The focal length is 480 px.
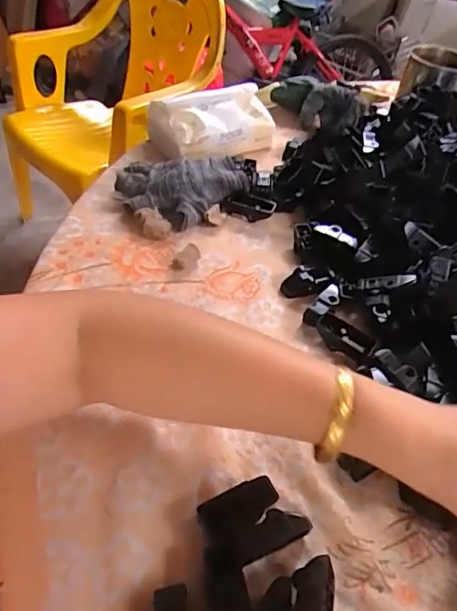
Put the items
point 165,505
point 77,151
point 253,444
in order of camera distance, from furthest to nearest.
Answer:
point 77,151 → point 253,444 → point 165,505

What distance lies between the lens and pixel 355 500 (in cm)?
31.9

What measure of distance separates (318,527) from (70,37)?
133.1 centimetres

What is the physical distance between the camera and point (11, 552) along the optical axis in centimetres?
27.7

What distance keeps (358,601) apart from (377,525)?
0.160 feet

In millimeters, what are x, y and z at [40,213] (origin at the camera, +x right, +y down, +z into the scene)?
(-648, -317, 1644)

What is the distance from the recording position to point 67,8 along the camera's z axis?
6.095 feet

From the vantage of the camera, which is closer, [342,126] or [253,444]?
[253,444]

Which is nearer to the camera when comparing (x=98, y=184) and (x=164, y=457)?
(x=164, y=457)

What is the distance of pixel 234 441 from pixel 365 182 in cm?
30.0

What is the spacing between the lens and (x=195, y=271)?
0.451 m

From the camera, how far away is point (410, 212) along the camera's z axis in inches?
18.48

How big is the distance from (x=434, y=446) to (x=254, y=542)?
0.390 ft

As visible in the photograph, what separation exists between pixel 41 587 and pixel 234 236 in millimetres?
340

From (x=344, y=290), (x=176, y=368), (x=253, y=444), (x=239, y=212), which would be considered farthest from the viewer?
(x=239, y=212)

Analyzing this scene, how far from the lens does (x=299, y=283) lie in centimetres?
44.2

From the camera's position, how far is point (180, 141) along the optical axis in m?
0.549

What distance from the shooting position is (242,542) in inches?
10.88

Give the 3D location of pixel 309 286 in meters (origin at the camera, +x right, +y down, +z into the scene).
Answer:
(0.074, -0.018, 0.439)

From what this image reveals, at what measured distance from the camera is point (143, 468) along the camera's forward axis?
31.6 centimetres

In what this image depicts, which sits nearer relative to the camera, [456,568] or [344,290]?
[456,568]

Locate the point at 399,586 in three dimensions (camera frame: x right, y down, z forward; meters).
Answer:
(0.102, 0.168, 0.285)

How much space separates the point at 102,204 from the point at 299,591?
1.307 feet
